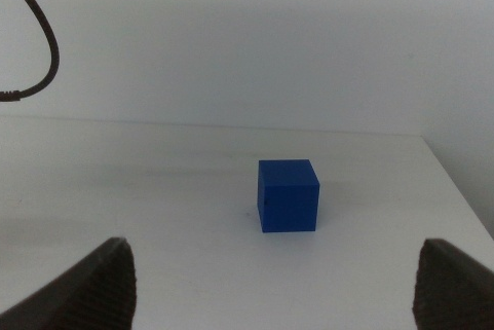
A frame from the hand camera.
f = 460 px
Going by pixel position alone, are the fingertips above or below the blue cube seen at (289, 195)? Below
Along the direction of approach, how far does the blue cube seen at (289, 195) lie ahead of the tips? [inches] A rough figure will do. Around 11 inches
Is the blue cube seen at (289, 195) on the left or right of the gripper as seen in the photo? Right
